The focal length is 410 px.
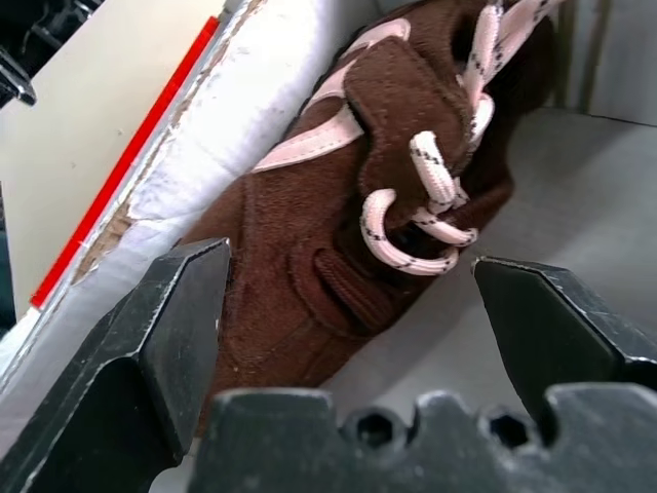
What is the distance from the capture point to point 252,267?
0.361ft

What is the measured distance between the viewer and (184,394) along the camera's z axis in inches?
2.71

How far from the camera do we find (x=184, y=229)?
129mm

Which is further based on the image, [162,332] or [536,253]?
[536,253]

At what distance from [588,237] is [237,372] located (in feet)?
0.349

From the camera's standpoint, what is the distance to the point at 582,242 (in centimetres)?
11.5

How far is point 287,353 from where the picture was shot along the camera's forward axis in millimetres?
115

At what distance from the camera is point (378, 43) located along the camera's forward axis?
0.111 metres

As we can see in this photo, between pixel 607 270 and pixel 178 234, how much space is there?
126 mm

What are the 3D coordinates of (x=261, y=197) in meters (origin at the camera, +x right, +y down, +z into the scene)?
(-0.017, -0.013, 0.112)

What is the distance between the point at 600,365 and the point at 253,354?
8.0 centimetres

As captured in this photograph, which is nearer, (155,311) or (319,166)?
(155,311)

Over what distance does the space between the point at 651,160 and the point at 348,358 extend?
0.107 meters

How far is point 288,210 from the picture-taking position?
0.112 meters

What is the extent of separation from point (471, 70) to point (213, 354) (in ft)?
0.304

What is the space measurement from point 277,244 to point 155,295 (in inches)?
1.89

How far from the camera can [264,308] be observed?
0.366 ft

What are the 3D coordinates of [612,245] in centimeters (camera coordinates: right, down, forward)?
(8.1, 0.0, 11.2)

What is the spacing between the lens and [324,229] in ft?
0.373

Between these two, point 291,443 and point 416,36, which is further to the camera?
point 416,36

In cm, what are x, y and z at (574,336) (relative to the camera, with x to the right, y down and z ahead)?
(4.2, 1.5, 6.6)
